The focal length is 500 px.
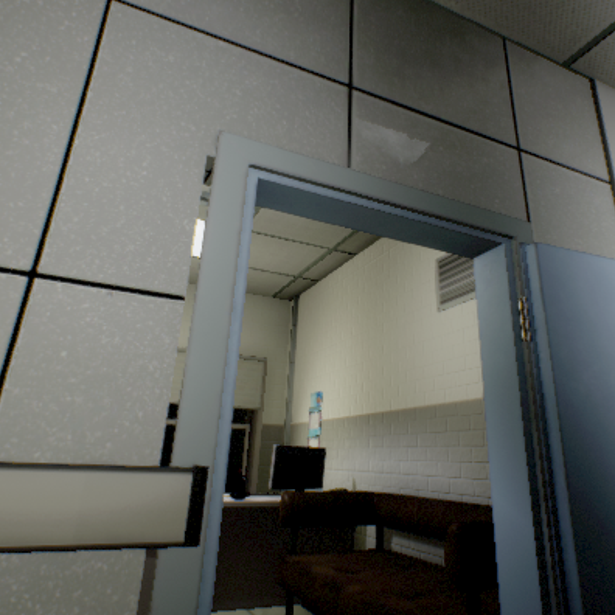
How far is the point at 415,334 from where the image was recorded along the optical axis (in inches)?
163

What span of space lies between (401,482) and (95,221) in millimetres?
3358

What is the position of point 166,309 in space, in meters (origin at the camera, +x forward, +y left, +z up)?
(1.46, 0.40, 0.00)

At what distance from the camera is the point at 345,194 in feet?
5.90

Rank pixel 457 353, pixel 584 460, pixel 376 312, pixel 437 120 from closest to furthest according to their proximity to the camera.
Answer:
pixel 584 460, pixel 437 120, pixel 457 353, pixel 376 312

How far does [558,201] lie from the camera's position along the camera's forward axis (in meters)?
2.30

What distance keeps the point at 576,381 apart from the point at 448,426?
1.82 m

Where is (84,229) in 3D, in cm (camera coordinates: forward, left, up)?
(142, 62, 23)

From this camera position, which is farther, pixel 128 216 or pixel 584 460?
pixel 584 460

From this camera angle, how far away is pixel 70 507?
122cm

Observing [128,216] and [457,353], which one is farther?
[457,353]

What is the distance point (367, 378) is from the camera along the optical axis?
4.80 meters

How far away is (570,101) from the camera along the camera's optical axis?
258 cm

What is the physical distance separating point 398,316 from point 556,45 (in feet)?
8.23

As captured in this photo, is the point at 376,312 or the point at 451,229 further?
the point at 376,312

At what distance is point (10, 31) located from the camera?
147 centimetres

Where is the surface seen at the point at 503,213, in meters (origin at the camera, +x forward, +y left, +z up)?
(2.13, -0.88, 0.42)

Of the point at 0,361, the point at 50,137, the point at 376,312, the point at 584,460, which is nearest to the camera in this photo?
the point at 0,361

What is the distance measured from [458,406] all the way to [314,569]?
1.40 m

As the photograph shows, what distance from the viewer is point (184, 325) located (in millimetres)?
6519

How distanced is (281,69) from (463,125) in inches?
34.8

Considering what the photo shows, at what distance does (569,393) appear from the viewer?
1.85 meters

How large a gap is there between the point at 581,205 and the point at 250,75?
5.65 feet
